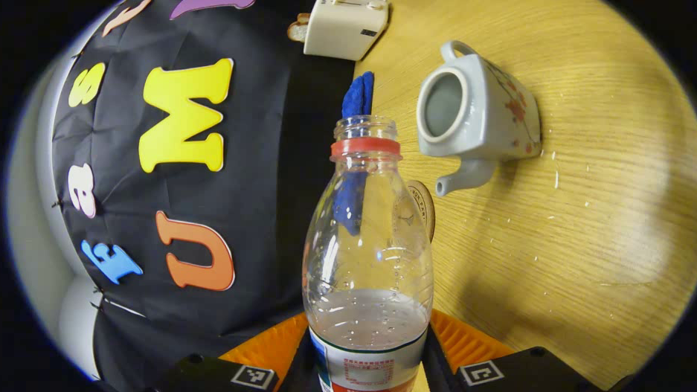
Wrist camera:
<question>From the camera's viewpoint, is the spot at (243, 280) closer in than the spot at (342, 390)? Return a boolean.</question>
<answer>false</answer>
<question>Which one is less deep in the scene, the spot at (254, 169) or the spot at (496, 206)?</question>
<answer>Of the spot at (254, 169) and the spot at (496, 206), nearest the camera position is the spot at (496, 206).</answer>
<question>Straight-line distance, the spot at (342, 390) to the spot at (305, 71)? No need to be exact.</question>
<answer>A straight line from the spot at (342, 390) to the spot at (305, 71) would be 660 millimetres long.</answer>
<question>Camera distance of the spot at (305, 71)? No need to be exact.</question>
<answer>The distance from the camera to the spot at (305, 71) is 528 millimetres.</answer>
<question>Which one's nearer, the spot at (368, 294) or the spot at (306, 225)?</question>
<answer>The nearer to the camera, of the spot at (368, 294) and the spot at (306, 225), is the spot at (368, 294).</answer>
